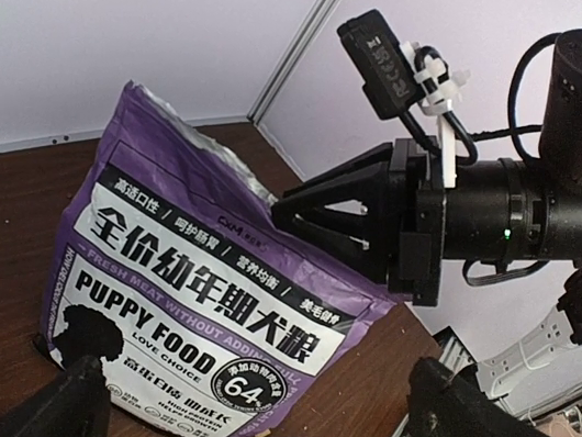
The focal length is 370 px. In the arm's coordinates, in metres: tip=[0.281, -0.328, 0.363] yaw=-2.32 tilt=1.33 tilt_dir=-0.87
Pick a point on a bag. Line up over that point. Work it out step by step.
Bag: pixel (214, 292)
Spot straight below the gripper: below the picture
Gap right in the picture ≈ 0.024 m
Gap up in the picture ≈ 0.114 m
Picture right, in the arm's axes = (cos(yaw), sin(yaw)) = (cos(-2.32), sin(-2.32)) = (-0.681, -0.732)
Picture up, in the arm's axes = (-sin(yaw), cos(yaw)) = (0.732, -0.681)
Move = gap right × picture right + gap up × picture up = 0.024 × (-0.681, -0.732) + 0.114 × (0.732, -0.681) = (0.067, -0.095) m
Goal = tip + move = (0.281, -0.328) + (0.067, -0.095) = (0.348, -0.423) m
Distance to move = √(0.067² + (-0.095)²) = 0.116 m
Lined up to begin with (within 0.02 m)? 0.116 ≥ 0.02, so no
